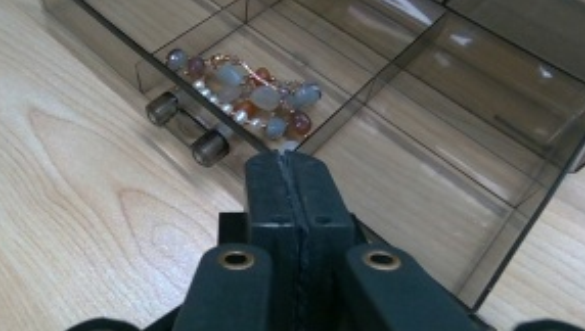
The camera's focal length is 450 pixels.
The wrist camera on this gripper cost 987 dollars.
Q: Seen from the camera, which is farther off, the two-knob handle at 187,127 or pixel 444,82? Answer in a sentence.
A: The farther one is pixel 444,82.
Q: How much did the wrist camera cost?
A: 987 dollars
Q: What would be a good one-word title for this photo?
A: Jewelry
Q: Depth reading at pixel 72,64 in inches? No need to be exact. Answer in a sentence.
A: Pixel 72,64 sits about 7 in away.
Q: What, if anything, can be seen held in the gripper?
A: No object can be seen held in the gripper.
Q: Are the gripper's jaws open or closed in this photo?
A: The gripper's jaws are closed.
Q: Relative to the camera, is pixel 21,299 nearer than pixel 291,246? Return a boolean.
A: False
